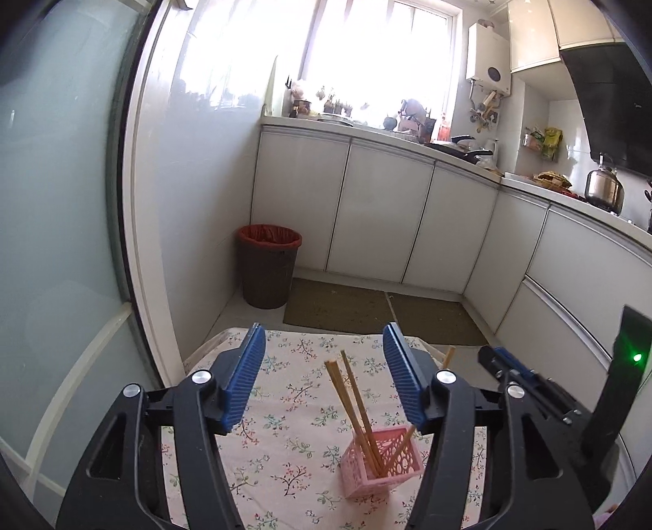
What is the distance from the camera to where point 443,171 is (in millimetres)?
1029

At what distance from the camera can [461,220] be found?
1123mm

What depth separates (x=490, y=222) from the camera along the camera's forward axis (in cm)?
110.8

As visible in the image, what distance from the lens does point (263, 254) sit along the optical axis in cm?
91.3

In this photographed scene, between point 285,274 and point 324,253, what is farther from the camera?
point 324,253

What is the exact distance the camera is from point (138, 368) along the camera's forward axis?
0.895ft

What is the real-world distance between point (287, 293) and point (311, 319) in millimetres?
157

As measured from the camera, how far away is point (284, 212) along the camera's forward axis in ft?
3.735

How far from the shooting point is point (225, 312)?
969 mm

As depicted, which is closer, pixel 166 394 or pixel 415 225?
pixel 166 394

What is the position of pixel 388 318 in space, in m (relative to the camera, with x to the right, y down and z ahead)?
(0.290, 0.240, 1.122)

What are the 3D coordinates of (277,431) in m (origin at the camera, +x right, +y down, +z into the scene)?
(-0.076, 0.258, 0.325)

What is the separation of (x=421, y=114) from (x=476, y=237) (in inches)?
31.22

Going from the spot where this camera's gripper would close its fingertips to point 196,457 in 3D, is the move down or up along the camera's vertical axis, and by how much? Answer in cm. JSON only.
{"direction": "down", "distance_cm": 1.7}

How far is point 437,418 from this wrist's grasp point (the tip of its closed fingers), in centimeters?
7.5

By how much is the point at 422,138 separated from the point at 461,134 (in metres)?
0.354

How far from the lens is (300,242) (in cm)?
99.2

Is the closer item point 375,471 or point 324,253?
point 375,471

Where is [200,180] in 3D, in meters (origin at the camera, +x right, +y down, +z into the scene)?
(-0.337, -0.231, 0.586)

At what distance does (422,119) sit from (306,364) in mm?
1486

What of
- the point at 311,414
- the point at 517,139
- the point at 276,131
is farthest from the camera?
the point at 517,139

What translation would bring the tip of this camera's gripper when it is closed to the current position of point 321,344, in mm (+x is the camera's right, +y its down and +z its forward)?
(-10, 131, 387)

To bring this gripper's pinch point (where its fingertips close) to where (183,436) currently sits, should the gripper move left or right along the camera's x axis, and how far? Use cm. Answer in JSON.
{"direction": "left", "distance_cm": 4.1}

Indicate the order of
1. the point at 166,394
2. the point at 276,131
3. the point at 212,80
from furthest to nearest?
the point at 276,131 > the point at 212,80 > the point at 166,394

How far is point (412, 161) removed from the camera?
101.8cm

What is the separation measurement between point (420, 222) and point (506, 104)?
1.276 meters

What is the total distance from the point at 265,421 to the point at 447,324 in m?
1.071
